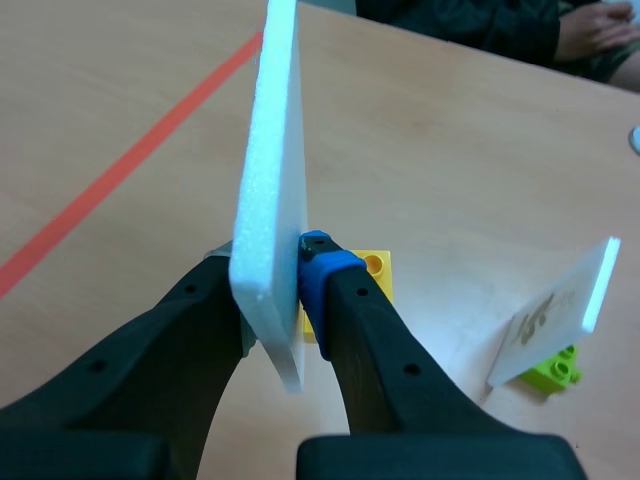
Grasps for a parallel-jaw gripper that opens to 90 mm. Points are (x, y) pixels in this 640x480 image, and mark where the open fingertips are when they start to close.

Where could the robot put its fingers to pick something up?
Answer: [[560, 375], [572, 246]]

